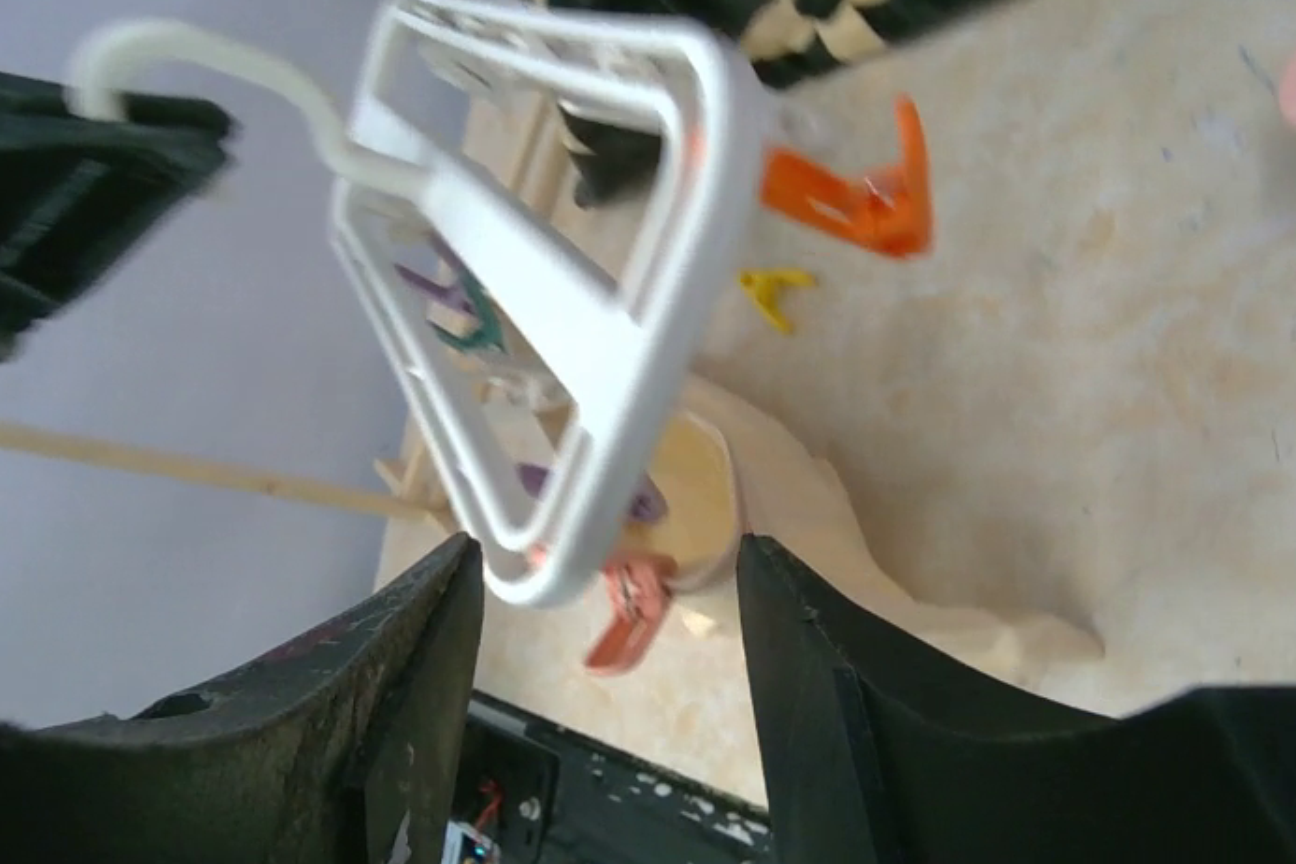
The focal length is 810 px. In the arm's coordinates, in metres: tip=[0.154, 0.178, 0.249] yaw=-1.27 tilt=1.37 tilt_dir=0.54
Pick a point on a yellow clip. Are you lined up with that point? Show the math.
Yellow clip: pixel (760, 281)
Spot straight below the gripper: (1131, 659)
Gap right in the image ≈ -0.146 m
Gap up in the image ≈ 0.228 m
Image right, in the arm's axes = (cos(yaw), sin(yaw)) = (cos(-1.27), sin(-1.27)) = (0.296, -0.955)
Image up, in the arm's axes = (-sin(yaw), cos(yaw)) = (0.955, 0.296)
Move = gap right · image right + gap up · image up = -0.146 · (0.296, -0.955) + 0.228 · (0.955, 0.296) = (0.175, 0.207) m
Goal = tip + move = (0.154, 0.178) + (0.175, 0.207) = (0.329, 0.385) m
Length of the move = √(0.175² + 0.207²) = 0.271 m
Lined up (within 0.02 m)? 0.271 ≥ 0.02, so no
